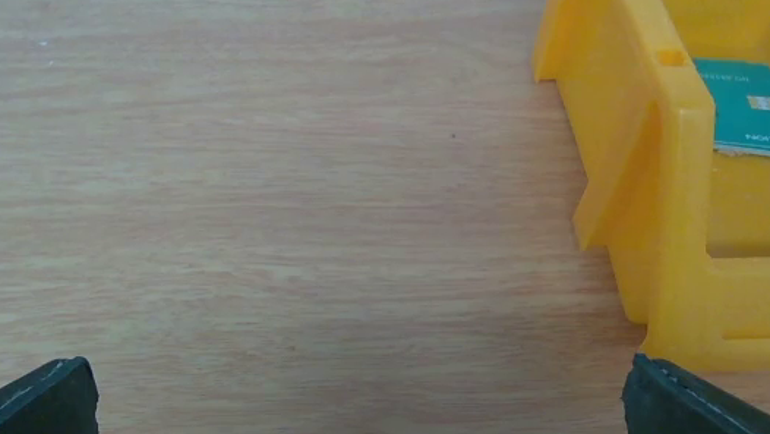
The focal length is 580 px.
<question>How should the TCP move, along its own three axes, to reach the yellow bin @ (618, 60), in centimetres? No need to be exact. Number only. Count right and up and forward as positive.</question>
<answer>(+8, +3, +11)</answer>
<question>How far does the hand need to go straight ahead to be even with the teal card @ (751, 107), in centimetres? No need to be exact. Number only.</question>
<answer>16</answer>
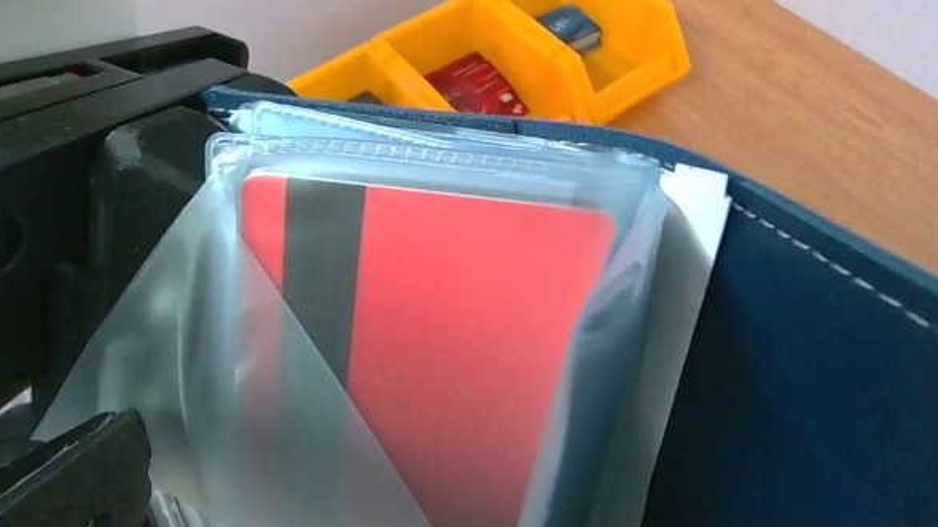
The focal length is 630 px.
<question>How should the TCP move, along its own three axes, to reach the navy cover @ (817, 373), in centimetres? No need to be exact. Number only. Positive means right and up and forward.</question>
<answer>(+4, +3, -1)</answer>
